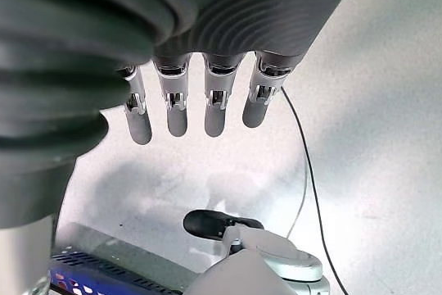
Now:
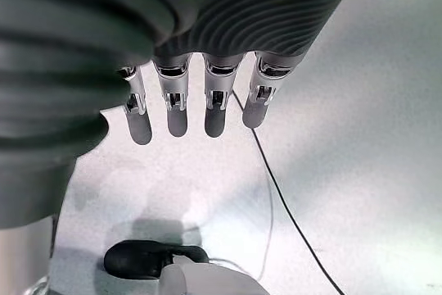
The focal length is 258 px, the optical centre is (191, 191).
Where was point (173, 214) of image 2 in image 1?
[233, 190]
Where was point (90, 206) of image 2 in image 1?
[168, 190]
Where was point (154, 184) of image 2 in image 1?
[215, 167]
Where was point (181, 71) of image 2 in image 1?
on the gripper
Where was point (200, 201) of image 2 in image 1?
[255, 177]
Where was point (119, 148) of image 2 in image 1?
[185, 141]
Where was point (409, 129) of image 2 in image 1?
out of view
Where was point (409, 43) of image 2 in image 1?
out of view
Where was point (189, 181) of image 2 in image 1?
[244, 161]
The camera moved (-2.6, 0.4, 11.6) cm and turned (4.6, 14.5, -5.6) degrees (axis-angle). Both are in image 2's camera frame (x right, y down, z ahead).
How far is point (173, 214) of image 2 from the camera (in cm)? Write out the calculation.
Same point in image 1: (233, 190)
Lens distortion: small
Without the rotation = (233, 190) rotated by (-4.6, -14.5, 5.6) degrees = (166, 212)
Parallax in x = 166 - 173 = -7 px, too small to triangulate
Depth ≈ 52.8 cm
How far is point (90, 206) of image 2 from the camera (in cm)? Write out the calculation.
Same point in image 1: (168, 190)
Lens distortion: small
Without the rotation = (168, 190) rotated by (-4.6, -14.5, 5.6) degrees = (98, 206)
Parallax in x = 98 - 90 = 8 px, too small to triangulate
Depth ≈ 51.9 cm
